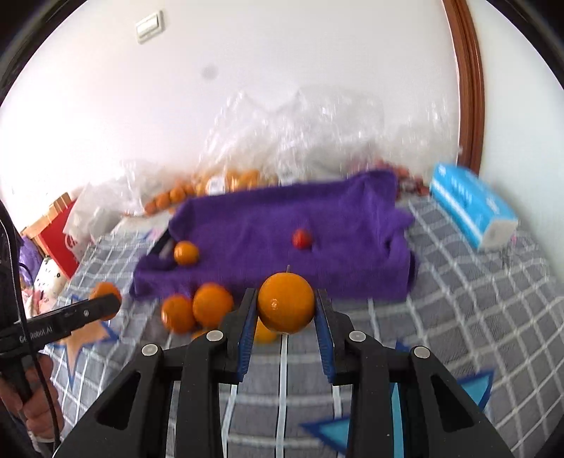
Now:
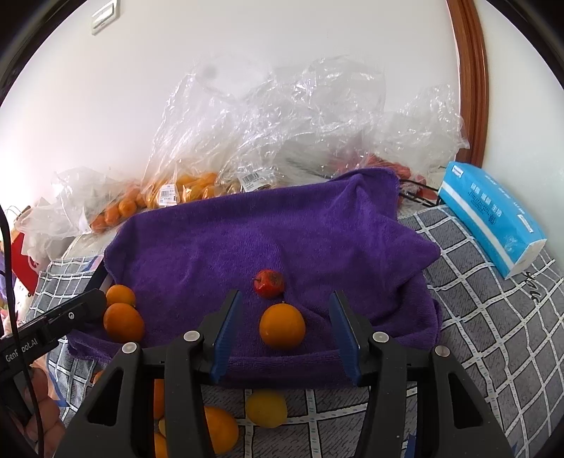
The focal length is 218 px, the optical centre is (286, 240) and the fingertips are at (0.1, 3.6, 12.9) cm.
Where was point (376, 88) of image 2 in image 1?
[378, 111]
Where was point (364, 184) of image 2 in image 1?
[370, 181]
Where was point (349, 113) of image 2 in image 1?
[359, 129]
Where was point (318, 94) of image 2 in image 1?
[336, 116]
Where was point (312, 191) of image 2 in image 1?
[332, 185]
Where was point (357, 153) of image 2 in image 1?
[368, 157]
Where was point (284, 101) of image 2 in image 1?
[313, 119]
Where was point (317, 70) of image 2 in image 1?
[335, 98]
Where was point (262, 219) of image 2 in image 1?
[296, 203]
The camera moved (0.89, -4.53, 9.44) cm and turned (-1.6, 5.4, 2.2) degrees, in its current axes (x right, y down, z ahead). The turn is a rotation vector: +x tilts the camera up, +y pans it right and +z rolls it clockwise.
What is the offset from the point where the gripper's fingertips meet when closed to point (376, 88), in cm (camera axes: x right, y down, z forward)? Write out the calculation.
Match in image 1: (378, 111)
Lens distortion: large, but it mostly cancels out here
Corrected for the turn = (378, 111) rotated by (1.6, -5.4, -2.2) degrees = (351, 104)
Disparity in x = 351 - 376 = -25 px
Pixels from centre = 351 - 286 = 65 px
Depth = (focal length × move right - pixels from centre × move ahead) / disparity = (218 × 0.89 - 65 × 9.44) / (-25) = (194.02 - 613.6) / (-25) = -419.58 / (-25) = 16.8 cm
Right of the camera ≈ 9.2 cm
Down from the camera ≈ -15.5 cm
Offset = (right, down, depth) - fingertips = (9.2, -15.5, 16.8) - (0.1, 3.6, 12.9) = (9.1, -19.1, 3.9) cm
Is that point where the fingertips would close? no
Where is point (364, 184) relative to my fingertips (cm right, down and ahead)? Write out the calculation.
Match in image 1: (370, 181)
Lens distortion: too large to triangulate
Depth by eye ≈ 24.6 cm
Right of the camera ≈ 9.5 cm
Down from the camera ≈ -6.8 cm
Offset = (right, down, depth) - fingertips = (9.5, -6.8, 24.6) - (0.1, 3.6, 12.9) = (9.4, -10.4, 11.7) cm
Is that point where the fingertips would close? no
